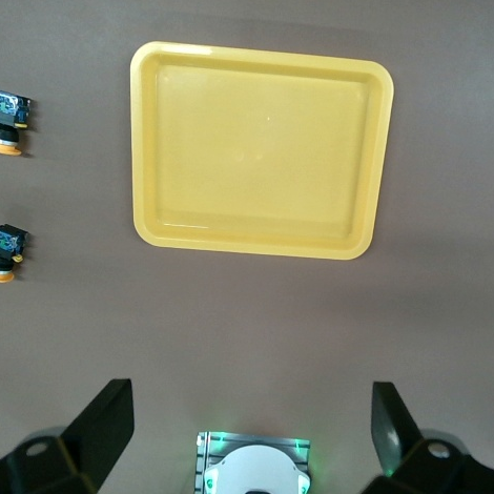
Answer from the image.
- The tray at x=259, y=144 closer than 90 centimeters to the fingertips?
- Yes
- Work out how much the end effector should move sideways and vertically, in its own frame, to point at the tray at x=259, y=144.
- Left by 2.0 centimeters, up by 14.9 centimeters
